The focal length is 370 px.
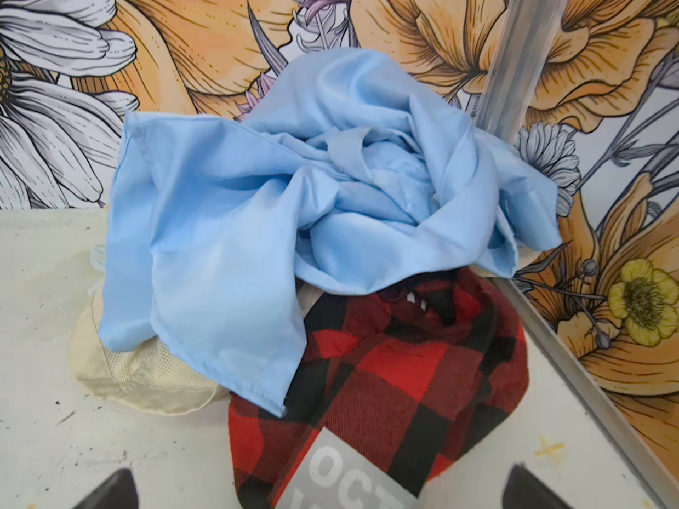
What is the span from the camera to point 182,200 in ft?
0.822

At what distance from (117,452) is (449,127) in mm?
291

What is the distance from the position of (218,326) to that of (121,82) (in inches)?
12.89

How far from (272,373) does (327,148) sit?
0.182 metres

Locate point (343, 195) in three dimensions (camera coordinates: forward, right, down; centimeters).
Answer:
(21.4, 0.1, -3.1)

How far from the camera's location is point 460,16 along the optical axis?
0.415 metres

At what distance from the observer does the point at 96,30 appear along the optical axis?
1.151ft

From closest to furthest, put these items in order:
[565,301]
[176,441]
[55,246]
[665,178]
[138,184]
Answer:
[176,441], [138,184], [665,178], [55,246], [565,301]

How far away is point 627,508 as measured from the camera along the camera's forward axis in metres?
0.220

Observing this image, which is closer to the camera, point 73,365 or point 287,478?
point 287,478

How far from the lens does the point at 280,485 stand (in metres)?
0.162

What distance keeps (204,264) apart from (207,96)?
269mm

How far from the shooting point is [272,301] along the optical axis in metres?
0.176

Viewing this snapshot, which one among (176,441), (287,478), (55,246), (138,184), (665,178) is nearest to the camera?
(287,478)

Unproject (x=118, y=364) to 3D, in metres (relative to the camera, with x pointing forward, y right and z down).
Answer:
(0.220, -0.139, 0.065)

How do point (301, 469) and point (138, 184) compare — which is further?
point (138, 184)

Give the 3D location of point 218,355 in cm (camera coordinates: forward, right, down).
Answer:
(17.6, -6.0, 4.7)

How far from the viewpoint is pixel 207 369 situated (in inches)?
6.81

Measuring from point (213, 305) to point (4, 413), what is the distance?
169mm

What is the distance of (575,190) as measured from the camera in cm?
38.0

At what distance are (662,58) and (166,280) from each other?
0.390 m

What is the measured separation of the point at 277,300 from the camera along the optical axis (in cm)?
17.6

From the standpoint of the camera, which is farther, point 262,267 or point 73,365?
point 73,365
